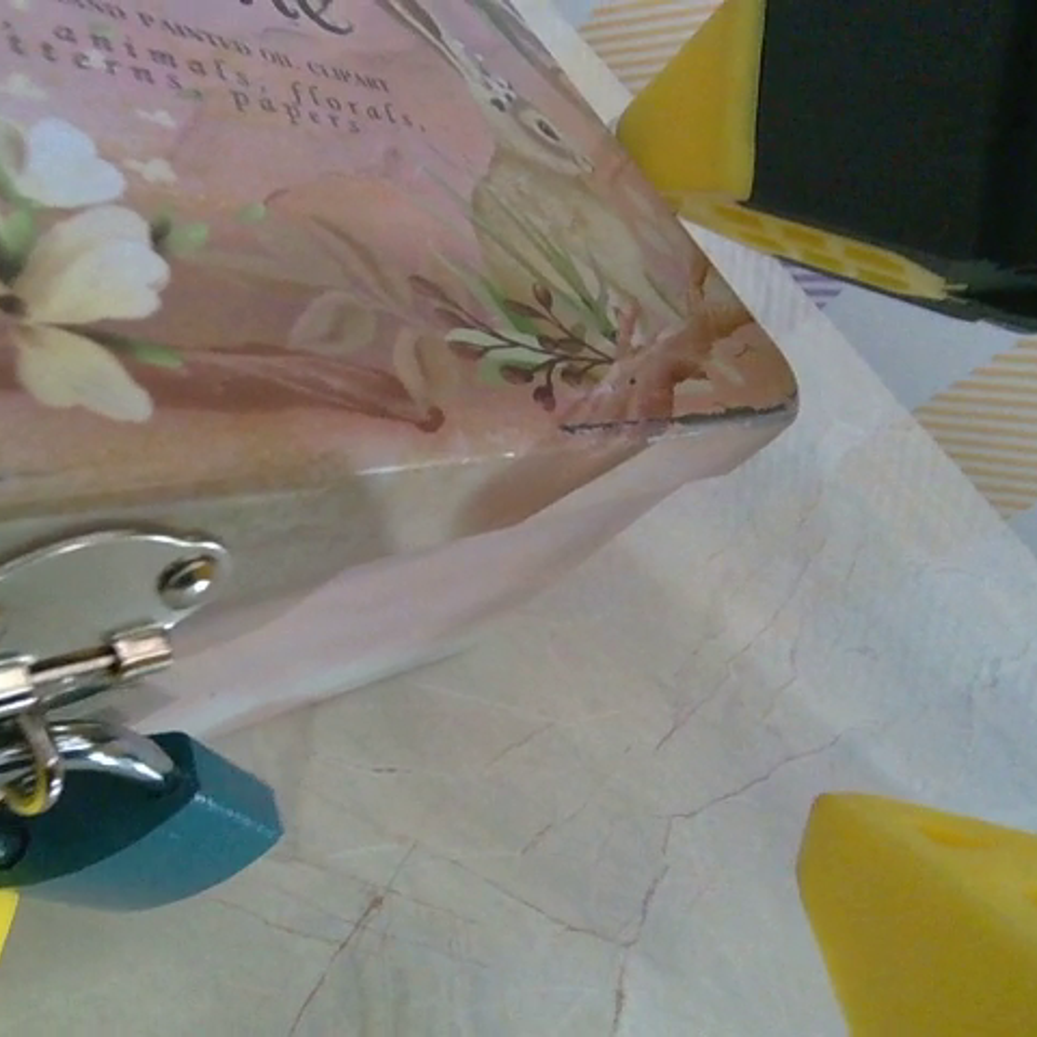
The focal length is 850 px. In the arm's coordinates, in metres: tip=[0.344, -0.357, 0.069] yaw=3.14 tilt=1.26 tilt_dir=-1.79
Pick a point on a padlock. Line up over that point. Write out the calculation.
Padlock: at (156, 819)
Where the gripper would land: (222, 953)
Offset right in the image ~ -0.028 m
Offset up in the image ~ -0.003 m
Image right, in the arm's axes = (cos(yaw), sin(yaw)) = (cos(3.14), sin(3.14)) = (-1.000, 0.002)
Image up, in the arm's axes = (-sin(yaw), cos(yaw)) = (-0.002, -1.000)
Move = offset right * image right + offset up * image up = -0.028 * (-1.000, 0.002) + (-0.003) * (-0.002, -1.000) = (0.028, 0.003) m
Target = tip + move = (0.344, -0.357) + (0.028, 0.003) = (0.372, -0.354) m
Length of the move = sqrt(0.028**2 + 0.003**2) = 0.028 m
Lined up already (within 0.02 m)? 0.028 >= 0.02, so no
